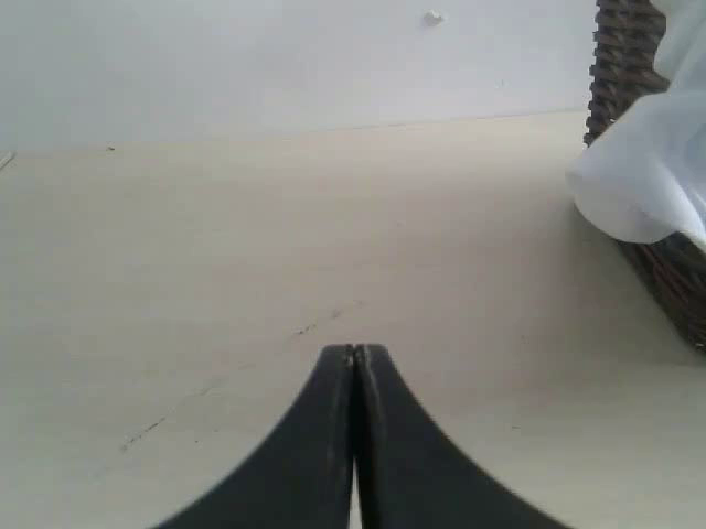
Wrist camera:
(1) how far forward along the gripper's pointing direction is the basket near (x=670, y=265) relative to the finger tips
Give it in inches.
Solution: 9.2 in
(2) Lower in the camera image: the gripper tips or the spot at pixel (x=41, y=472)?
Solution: The spot at pixel (x=41, y=472)
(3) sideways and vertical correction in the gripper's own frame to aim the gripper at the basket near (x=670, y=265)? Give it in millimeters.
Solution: Right: 210 mm; down: 71 mm
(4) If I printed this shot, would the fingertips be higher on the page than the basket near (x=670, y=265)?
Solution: No
